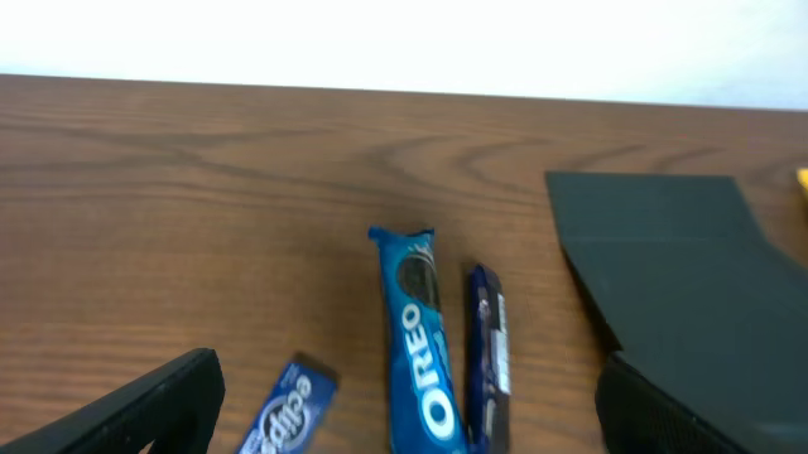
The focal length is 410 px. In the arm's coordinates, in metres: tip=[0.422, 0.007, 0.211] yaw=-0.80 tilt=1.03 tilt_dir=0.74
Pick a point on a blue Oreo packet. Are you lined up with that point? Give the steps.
Blue Oreo packet: pixel (427, 433)
Going straight down, the gripper lands at: (384, 448)
Offset right in the picture ≈ 0.025 m
Offset up in the picture ≈ 0.006 m
Picture right, in the arm's axes = (cos(yaw), sin(yaw)) = (cos(-0.80), sin(-0.80)) = (0.697, -0.717)
Picture up, in the arm's axes = (-sin(yaw), cos(yaw)) = (0.717, 0.697)
Move = offset right × picture right + offset up × picture up = 0.025 × (0.697, -0.717) + 0.006 × (0.717, 0.697) = (0.022, -0.014) m
Goal = tip + move = (0.422, 0.007) + (0.022, -0.014) = (0.444, -0.007) m
Length of the move = √(0.022² + (-0.014)²) = 0.026 m
Lined up (within 0.02 m)? 0.026 ≥ 0.02, so no
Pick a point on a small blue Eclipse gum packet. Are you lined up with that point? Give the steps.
Small blue Eclipse gum packet: pixel (287, 421)
Going straight down, the gripper lands at: (384, 448)
Offset right in the picture ≈ -0.064 m
Offset up in the picture ≈ 0.012 m
Picture right, in the arm's axes = (cos(yaw), sin(yaw)) = (cos(-0.80), sin(-0.80)) = (0.697, -0.717)
Picture up, in the arm's axes = (-sin(yaw), cos(yaw)) = (0.717, 0.697)
Move = offset right × picture right + offset up × picture up = -0.064 × (0.697, -0.717) + 0.012 × (0.717, 0.697) = (-0.036, 0.054) m
Goal = tip + move = (0.422, 0.007) + (-0.036, 0.054) = (0.386, 0.061) m
Length of the move = √((-0.036)² + 0.054²) = 0.065 m
Lined up (within 0.02 m)? 0.065 ≥ 0.02, so no
